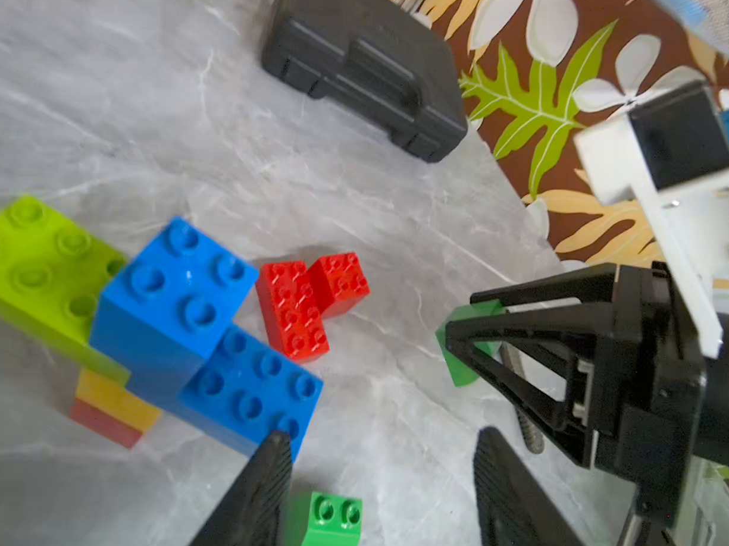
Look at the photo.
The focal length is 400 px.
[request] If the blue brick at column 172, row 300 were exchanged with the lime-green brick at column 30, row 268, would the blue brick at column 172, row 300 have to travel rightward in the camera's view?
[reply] No
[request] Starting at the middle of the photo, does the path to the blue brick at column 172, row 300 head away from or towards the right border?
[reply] Away from
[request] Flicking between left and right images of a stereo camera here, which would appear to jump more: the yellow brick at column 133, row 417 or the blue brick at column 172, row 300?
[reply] The blue brick
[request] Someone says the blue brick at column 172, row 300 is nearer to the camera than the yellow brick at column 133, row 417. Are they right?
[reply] Yes
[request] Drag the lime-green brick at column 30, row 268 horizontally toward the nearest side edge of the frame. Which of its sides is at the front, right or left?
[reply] Left
